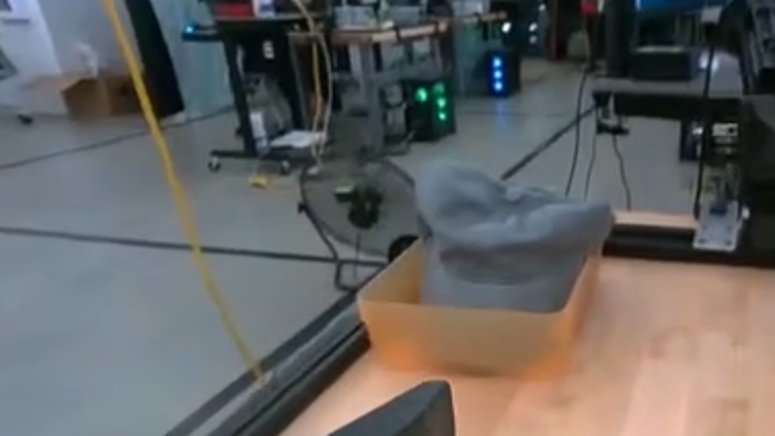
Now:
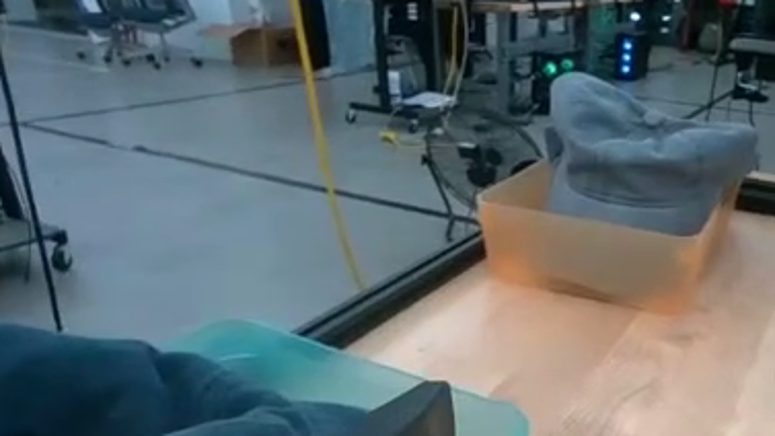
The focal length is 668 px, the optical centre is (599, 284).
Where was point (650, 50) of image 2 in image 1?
[521, 64]
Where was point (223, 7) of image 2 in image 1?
[48, 56]
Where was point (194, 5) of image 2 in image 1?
[12, 57]
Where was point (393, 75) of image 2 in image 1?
[256, 117]
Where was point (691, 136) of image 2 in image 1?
[550, 214]
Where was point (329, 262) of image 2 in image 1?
[211, 326]
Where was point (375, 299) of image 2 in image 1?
[268, 412]
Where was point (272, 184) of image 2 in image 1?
[134, 248]
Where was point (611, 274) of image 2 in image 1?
[491, 352]
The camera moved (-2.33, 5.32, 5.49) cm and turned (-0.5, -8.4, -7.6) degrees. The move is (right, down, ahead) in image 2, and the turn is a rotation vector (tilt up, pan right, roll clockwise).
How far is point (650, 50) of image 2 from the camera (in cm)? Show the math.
Same point in image 1: (521, 64)
Lens distortion: small
With the camera's turn undone = (521, 64) rotated by (0.5, 8.4, 7.6) degrees = (649, 56)
Shift in y = 56 - 50 = 6 px, too small to triangulate
Depth ≈ 604.2 cm
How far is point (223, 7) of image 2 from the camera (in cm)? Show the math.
Same point in image 1: (48, 56)
Lens distortion: too large to triangulate
Depth ≈ 563.5 cm
